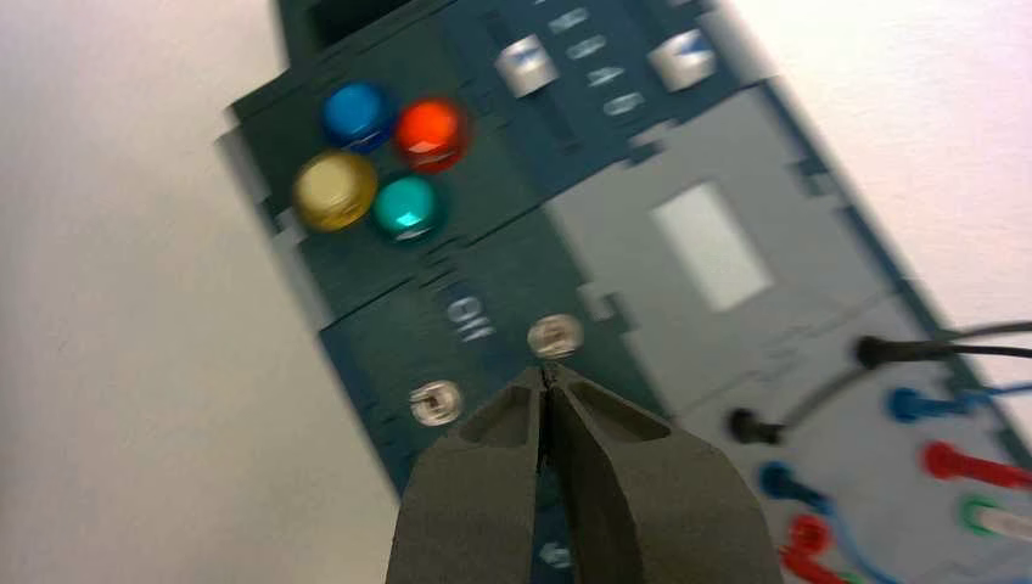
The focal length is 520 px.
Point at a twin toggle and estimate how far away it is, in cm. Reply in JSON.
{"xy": [555, 337], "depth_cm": 20.6}
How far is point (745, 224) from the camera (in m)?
0.208
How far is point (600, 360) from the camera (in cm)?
20.4
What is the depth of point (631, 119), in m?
0.215
